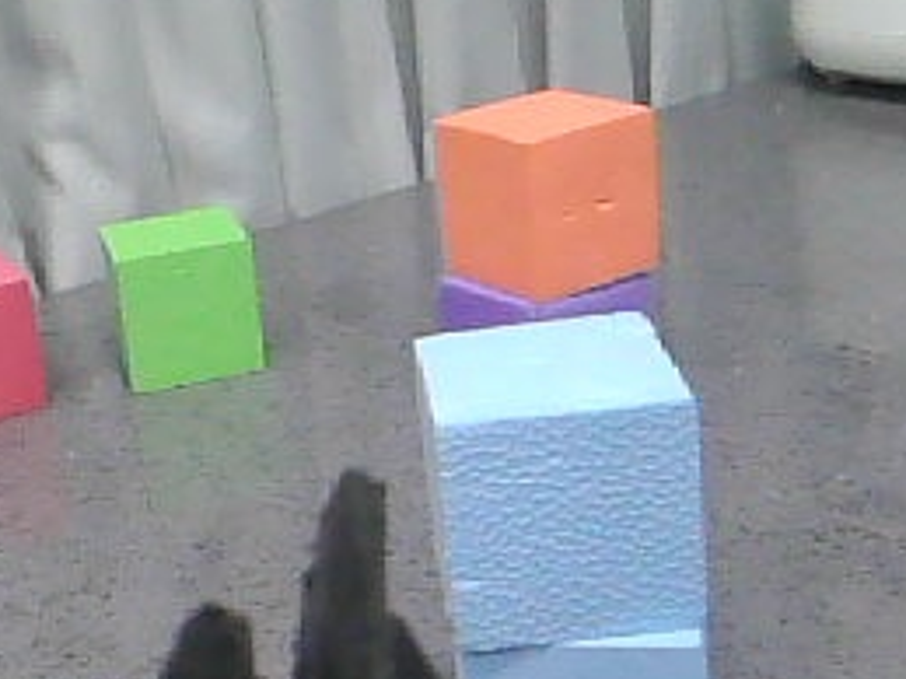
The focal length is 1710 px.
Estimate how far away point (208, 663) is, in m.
0.113
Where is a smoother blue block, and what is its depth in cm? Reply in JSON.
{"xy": [564, 425], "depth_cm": 39.2}
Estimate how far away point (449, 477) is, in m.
0.396
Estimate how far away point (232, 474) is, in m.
0.660
